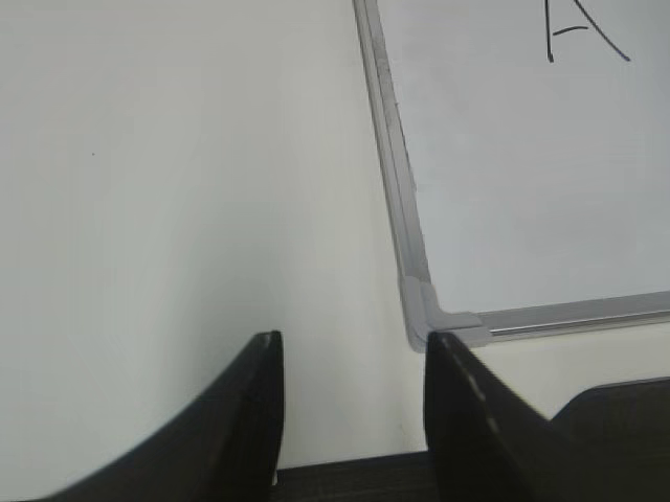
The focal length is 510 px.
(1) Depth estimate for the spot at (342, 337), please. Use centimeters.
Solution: 33.5
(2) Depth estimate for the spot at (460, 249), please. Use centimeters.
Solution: 35.3
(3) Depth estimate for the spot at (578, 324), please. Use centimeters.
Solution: 32.7
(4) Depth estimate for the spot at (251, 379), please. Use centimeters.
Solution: 9.4
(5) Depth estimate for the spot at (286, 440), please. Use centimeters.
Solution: 30.9
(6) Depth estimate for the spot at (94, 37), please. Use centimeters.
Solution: 46.4
